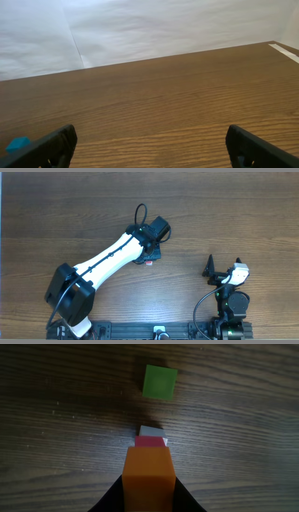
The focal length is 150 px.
My fingers vs the blue cube @ x=17, y=143: how far apart, left to right?
(A) 264 mm left
(B) 264 mm right
A

In the wrist cam, what up/down offset separates the end effector's pointing axis from the blue cube @ x=17, y=143?
(A) 171 mm up
(B) 171 mm down
B

By how much should the gripper move forward to bring its tips level with the blue cube @ x=17, y=143?
(A) 887 mm
(B) 472 mm
(C) 251 mm
(D) 133 mm
D

